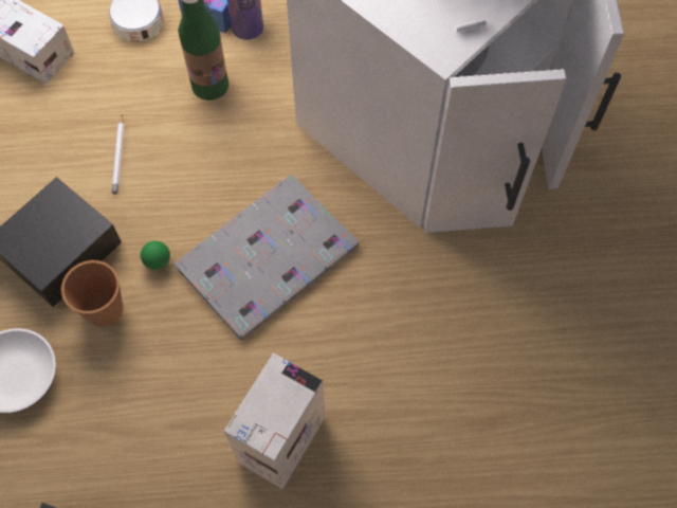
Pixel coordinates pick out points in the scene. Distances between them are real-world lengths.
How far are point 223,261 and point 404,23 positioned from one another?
0.453 meters

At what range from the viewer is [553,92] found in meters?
1.081

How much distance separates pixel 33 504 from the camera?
4.024ft

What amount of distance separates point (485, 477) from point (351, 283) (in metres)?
0.328

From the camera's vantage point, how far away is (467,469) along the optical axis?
1244mm

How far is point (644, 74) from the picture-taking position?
1.509 meters

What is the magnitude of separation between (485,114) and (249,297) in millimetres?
435

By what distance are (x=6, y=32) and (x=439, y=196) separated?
2.369 ft

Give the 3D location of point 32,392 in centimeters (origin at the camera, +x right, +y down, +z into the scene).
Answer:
(-41.7, 18.8, 128.4)

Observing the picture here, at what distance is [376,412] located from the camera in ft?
4.190

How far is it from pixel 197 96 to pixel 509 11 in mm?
578

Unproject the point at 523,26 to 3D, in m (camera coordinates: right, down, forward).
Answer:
(0.257, -0.316, 1.312)

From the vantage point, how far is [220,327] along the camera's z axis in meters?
1.329

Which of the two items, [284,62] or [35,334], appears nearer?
[35,334]

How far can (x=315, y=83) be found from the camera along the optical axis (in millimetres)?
1315

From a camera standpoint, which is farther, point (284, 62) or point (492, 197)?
point (284, 62)

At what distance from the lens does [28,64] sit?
4.843 feet

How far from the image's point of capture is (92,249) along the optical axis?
1.328 metres

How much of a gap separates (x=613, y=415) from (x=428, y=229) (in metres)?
0.364

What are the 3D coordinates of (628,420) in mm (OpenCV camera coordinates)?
(392, 225, 1272)

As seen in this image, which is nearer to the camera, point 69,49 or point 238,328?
point 238,328
